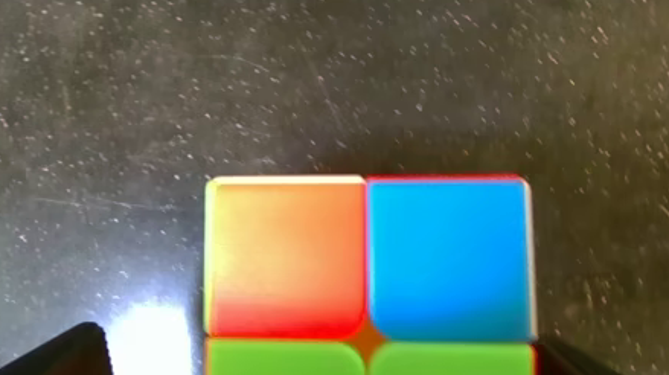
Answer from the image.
[request] What planar move lines the claw up with the colour puzzle cube located at (x=368, y=317), no forward motion, in centimeters?
[reply] 0.8 cm right, 2.1 cm up
[request] What's the range from the camera to the colour puzzle cube located at (x=368, y=317), in centimeters?
[reply] 7.5 cm
